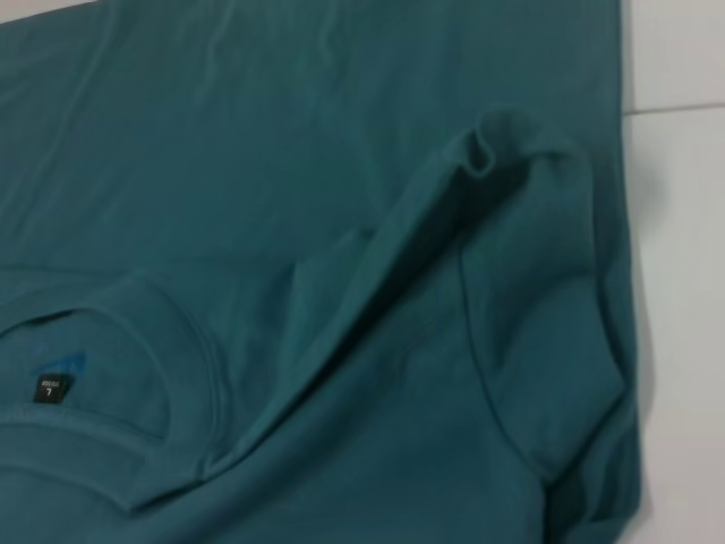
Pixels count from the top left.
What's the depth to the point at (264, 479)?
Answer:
About 27.0 centimetres
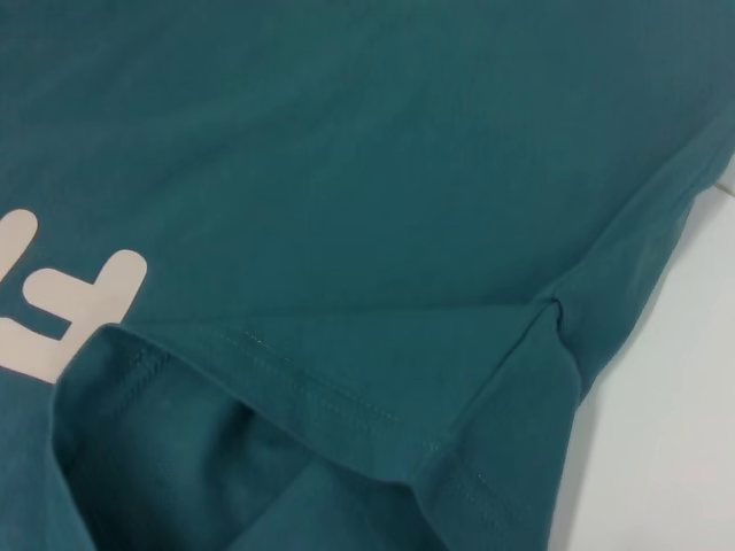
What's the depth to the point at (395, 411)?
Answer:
About 21.1 centimetres
